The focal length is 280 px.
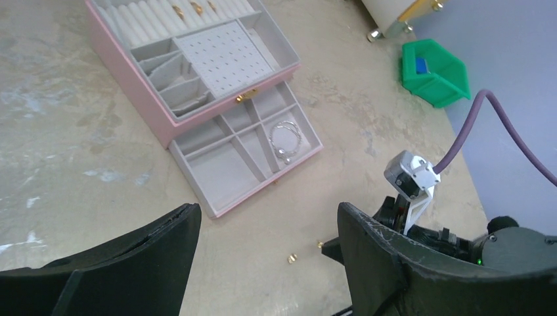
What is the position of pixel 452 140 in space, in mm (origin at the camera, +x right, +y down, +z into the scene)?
(456, -54, 754)

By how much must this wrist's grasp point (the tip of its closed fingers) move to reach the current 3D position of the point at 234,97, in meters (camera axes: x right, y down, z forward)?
(-0.054, -0.107, 0.218)

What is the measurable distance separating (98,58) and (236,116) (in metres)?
0.197

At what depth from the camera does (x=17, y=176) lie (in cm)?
29.5

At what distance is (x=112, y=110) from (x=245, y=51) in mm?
194

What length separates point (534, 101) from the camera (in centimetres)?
64.2

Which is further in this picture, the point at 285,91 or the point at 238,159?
the point at 285,91

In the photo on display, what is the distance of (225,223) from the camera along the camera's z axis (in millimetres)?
389

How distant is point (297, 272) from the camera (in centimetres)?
42.1

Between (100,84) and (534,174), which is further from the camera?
(534,174)

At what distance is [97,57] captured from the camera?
37.1 centimetres

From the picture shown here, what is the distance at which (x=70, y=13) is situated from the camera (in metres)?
0.370

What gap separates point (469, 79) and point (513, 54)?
0.105 metres

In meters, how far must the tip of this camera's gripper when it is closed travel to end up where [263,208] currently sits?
0.280

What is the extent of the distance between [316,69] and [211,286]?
1.431 ft

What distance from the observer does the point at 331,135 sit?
1.766 feet

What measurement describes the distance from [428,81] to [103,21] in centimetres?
66.0

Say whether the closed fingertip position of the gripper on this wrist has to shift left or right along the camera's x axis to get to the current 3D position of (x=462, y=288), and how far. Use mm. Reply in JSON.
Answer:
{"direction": "right", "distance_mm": 38}

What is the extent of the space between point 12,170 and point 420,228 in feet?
1.449

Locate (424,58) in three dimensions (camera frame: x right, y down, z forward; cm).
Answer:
(37.4, -26.9, 73.9)

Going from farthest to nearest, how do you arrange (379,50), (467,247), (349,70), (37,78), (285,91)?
(379,50), (349,70), (285,91), (37,78), (467,247)

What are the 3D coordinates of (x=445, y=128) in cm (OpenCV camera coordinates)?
(44.1, -8.8, 75.9)

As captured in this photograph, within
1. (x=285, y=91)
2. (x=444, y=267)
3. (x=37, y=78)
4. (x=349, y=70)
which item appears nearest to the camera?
(x=444, y=267)

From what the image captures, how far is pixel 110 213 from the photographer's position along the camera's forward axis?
1.069 ft

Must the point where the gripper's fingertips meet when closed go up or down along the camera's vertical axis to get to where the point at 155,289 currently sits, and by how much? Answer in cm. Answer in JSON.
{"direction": "down", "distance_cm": 1.9}

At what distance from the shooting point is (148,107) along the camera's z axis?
1.107ft

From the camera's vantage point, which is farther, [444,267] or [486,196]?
[486,196]
